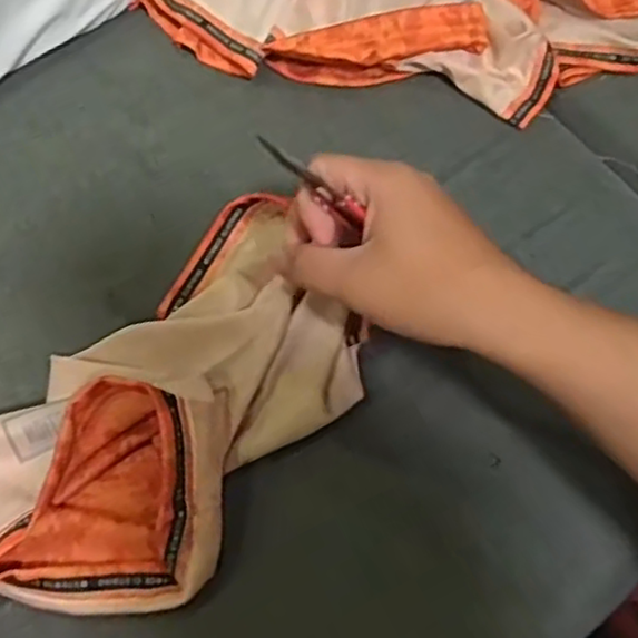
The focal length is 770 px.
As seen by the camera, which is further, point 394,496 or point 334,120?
point 334,120

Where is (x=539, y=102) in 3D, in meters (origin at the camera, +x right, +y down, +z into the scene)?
(0.161, -0.158, 0.554)

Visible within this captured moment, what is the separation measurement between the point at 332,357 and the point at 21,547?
0.19 m

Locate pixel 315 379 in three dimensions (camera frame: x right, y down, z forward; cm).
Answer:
(-0.2, 3.2, 43.5)

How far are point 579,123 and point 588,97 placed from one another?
2.1cm

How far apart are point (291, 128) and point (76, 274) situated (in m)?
0.18

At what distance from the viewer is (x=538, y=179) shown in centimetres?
52.9

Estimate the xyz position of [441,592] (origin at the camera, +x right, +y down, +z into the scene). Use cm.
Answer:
(6.6, 14.6, 42.9)

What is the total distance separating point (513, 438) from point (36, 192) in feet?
1.16

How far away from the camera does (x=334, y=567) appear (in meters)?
0.43

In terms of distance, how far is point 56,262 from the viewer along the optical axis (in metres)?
0.51

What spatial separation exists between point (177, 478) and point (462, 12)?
0.39 metres

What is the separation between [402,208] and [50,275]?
0.855ft

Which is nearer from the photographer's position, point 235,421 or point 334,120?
point 235,421

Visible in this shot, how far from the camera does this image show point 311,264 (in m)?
0.37

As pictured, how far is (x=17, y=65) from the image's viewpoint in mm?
561

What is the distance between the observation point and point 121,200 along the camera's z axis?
0.53 meters

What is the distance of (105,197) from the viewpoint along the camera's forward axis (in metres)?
0.53

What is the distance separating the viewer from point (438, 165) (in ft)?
1.78

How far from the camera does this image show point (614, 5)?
0.57 m
